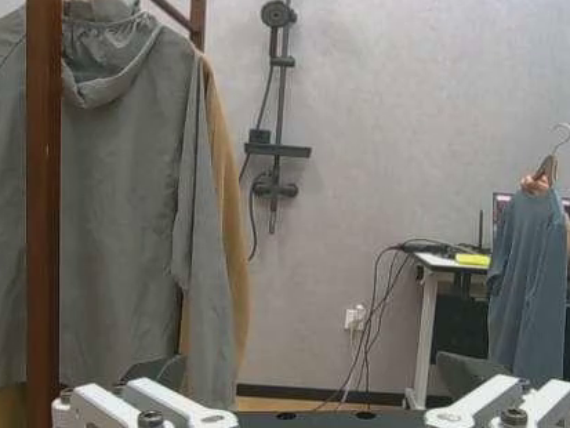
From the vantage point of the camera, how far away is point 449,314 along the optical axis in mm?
2117

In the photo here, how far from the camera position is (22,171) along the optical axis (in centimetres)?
91.4

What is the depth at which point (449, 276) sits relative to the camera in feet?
6.905

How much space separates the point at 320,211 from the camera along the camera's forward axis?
2.369 metres

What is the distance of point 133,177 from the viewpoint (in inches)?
35.02

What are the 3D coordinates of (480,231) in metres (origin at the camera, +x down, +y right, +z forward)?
(0.071, 0.796, 2.206)

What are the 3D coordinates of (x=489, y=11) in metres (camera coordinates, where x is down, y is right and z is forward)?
(-0.843, 0.853, 2.303)

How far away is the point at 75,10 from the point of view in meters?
0.885

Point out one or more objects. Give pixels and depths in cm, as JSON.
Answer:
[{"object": "dark teal long-sleeved garment", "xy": [527, 292], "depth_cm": 136.8}]

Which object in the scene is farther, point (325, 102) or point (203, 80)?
point (325, 102)

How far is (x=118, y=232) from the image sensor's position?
89.6 cm

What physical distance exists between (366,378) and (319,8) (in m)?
1.610

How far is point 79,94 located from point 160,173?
17.4 centimetres

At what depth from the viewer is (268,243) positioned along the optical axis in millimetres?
2380

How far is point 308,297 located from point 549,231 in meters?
1.241

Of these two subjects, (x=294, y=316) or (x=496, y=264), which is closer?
(x=496, y=264)

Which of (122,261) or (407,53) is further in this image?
(407,53)

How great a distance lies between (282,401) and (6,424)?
1578 millimetres
